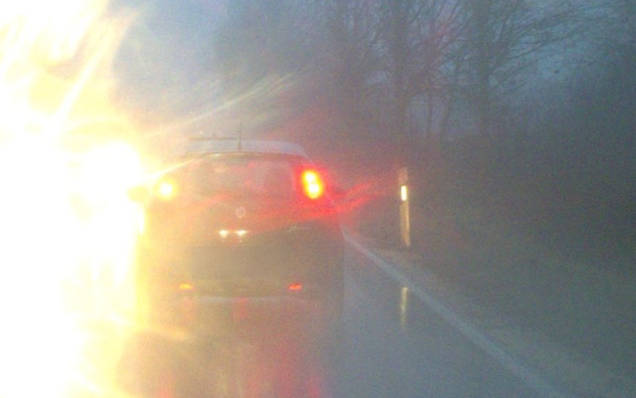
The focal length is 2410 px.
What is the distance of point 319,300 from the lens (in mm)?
18224

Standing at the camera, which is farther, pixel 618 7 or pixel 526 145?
pixel 526 145

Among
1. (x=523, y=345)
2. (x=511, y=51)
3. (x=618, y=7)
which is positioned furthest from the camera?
(x=511, y=51)

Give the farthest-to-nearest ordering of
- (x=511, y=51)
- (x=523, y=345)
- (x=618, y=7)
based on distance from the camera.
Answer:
(x=511, y=51) → (x=618, y=7) → (x=523, y=345)

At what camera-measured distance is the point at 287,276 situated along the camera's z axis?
18137 millimetres

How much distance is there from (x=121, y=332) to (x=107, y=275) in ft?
1.46

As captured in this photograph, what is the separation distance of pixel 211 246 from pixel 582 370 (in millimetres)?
3599

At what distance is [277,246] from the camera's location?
59.4ft

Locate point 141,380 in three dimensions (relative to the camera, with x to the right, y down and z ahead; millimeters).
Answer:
(-1328, 1362, 18128)

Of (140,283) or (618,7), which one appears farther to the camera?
(618,7)

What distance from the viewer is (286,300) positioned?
18114 mm

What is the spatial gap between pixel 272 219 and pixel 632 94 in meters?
16.3

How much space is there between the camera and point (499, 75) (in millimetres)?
50648

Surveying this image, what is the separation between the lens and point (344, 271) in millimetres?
18276

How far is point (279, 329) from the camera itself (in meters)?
18.1

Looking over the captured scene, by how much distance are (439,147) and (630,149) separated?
2.81 meters

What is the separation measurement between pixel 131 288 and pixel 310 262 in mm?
1373

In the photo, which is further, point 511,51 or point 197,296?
point 511,51

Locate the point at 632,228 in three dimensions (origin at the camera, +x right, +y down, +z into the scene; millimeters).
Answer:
(4233, 401, 32617)

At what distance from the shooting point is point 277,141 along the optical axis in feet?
60.0

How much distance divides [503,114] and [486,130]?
0.51 metres

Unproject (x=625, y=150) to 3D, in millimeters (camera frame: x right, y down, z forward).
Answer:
(4104, -647, 32277)

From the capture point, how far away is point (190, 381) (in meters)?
18.1
